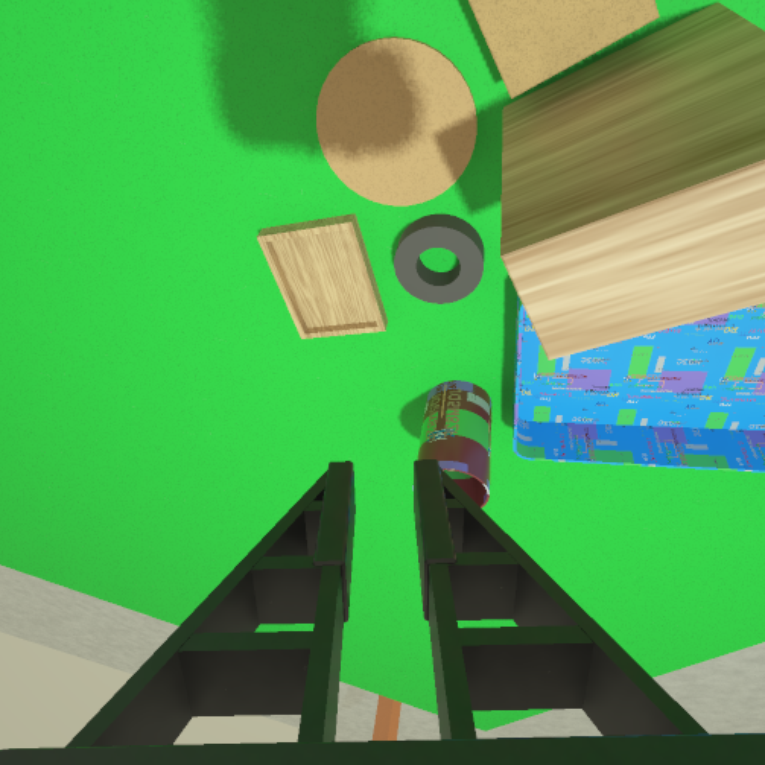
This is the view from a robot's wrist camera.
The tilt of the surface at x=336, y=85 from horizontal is 0°.
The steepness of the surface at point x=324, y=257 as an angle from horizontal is 0°.
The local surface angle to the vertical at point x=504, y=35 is 90°.
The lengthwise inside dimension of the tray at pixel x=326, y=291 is 0.09 metres.
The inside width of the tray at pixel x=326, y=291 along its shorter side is 0.07 metres.
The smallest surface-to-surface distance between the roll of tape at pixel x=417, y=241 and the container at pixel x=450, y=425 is 0.10 metres.
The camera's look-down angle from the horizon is 45°.
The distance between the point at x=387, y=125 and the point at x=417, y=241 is 0.08 metres.
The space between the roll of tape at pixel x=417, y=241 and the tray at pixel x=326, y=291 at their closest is 0.02 metres.
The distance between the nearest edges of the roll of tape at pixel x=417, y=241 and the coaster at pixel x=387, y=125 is 0.01 metres.
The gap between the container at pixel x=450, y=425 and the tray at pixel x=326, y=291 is 0.08 metres.
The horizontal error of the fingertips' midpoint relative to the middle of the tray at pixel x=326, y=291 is 0.17 metres.
